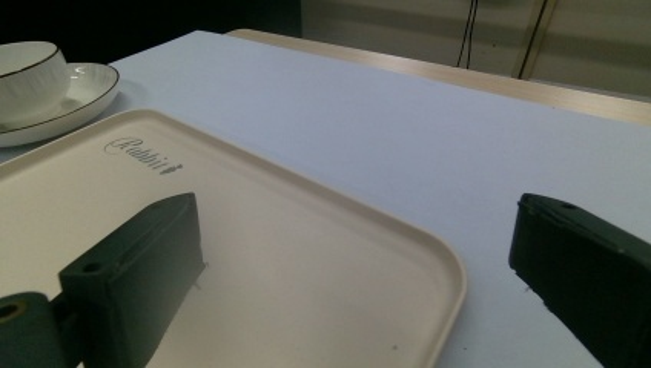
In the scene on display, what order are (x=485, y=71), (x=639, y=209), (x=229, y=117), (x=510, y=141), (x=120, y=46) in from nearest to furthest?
(x=639, y=209)
(x=510, y=141)
(x=229, y=117)
(x=120, y=46)
(x=485, y=71)

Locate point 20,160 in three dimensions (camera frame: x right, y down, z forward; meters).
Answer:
(-0.275, -0.021, 0.299)

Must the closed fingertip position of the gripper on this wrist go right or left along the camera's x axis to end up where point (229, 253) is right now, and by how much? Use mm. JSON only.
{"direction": "left", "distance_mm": 71}

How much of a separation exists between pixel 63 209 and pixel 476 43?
4.556 ft

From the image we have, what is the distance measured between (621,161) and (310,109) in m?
0.27

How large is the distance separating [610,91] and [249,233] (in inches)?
55.42

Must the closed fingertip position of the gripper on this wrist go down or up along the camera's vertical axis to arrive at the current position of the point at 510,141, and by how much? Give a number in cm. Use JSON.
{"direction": "up", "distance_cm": 4.3}

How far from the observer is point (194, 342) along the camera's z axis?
0.17 meters

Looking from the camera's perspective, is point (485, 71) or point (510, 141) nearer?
point (510, 141)

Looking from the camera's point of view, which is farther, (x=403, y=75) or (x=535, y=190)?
(x=403, y=75)

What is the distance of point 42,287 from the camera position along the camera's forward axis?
208 mm

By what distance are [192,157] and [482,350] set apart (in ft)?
0.86

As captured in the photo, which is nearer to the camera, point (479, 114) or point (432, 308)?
point (432, 308)

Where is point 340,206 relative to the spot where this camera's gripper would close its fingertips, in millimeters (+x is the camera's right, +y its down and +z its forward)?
(2, 10, 126)

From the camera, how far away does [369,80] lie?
401 millimetres

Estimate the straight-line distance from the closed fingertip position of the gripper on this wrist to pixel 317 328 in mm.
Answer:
96

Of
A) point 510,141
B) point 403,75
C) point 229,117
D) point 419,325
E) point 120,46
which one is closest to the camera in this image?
point 419,325

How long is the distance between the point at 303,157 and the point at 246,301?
13.9cm

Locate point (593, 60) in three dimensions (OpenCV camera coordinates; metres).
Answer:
(0.901, -0.414, 1.113)

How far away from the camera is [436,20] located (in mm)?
1288

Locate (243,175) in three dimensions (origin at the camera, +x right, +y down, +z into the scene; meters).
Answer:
(-0.067, -0.007, 0.276)

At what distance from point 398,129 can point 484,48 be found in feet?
3.88

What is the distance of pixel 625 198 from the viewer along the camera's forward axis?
231 mm

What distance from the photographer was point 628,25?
1.02 meters

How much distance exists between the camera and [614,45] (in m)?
1.06

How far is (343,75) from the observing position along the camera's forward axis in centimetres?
41.6

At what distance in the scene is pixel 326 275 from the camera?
0.20 m
